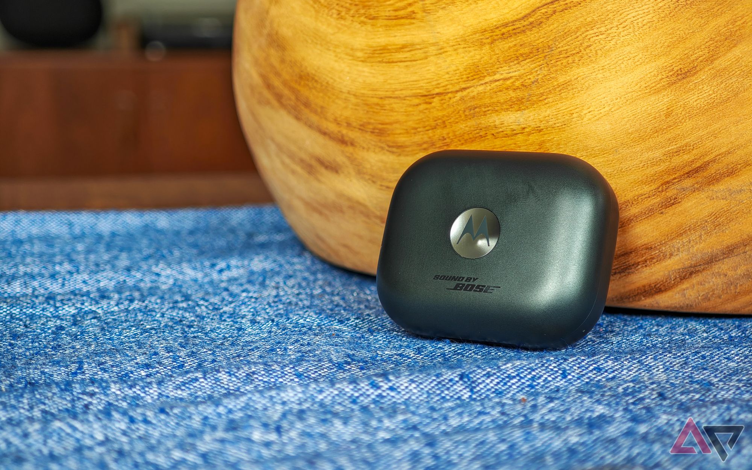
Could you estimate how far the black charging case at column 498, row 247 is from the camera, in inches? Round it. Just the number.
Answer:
12
